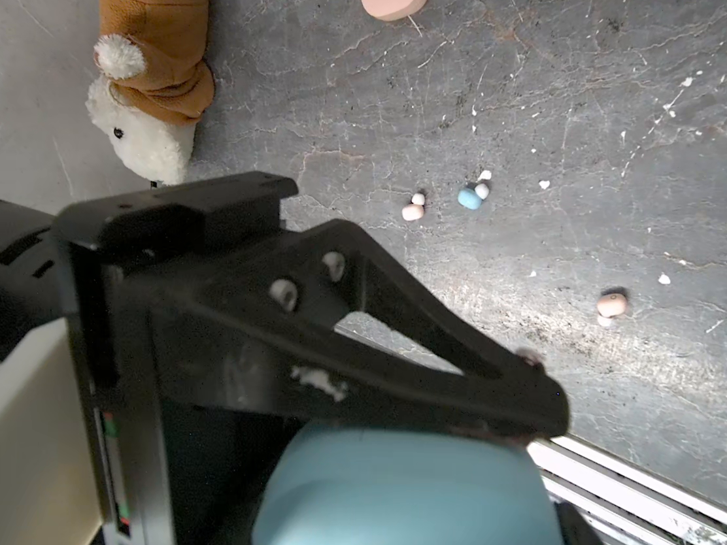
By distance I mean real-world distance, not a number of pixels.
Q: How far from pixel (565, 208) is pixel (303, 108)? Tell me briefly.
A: Roughly 11.3 inches in a straight line.
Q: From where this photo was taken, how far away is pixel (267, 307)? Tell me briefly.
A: It's about 3.4 inches away.
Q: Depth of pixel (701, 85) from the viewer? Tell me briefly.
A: Close to 10.8 inches.
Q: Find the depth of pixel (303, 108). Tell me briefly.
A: That's 18.8 inches.
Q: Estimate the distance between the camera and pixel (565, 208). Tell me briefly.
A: It's 13.4 inches away.
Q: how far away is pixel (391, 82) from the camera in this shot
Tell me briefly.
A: The camera is 16.1 inches from pixel (391, 82).
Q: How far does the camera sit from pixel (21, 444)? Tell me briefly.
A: The camera is 3.5 inches from pixel (21, 444).
